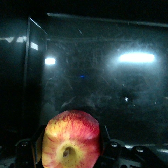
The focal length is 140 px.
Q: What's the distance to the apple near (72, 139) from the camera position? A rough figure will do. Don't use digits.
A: Thirteen centimetres
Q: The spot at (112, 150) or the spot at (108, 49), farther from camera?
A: The spot at (108, 49)
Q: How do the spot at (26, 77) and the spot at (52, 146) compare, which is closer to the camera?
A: The spot at (52, 146)
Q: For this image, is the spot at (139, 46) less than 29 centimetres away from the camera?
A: Yep
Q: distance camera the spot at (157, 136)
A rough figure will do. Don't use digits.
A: Twenty centimetres
